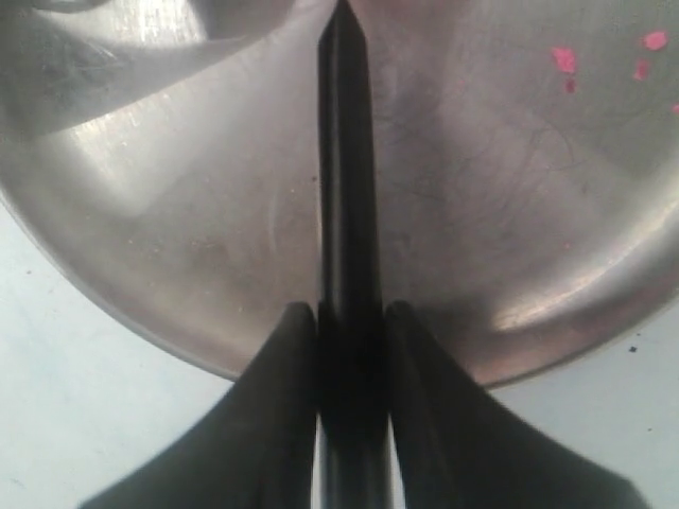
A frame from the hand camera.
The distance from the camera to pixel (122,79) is 16.5 cm.
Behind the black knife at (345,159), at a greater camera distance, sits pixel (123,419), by 7.8 cm.
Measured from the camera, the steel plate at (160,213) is 17.1 cm away.
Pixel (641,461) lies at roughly 17.8 cm from the camera.
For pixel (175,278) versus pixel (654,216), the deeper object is pixel (175,278).
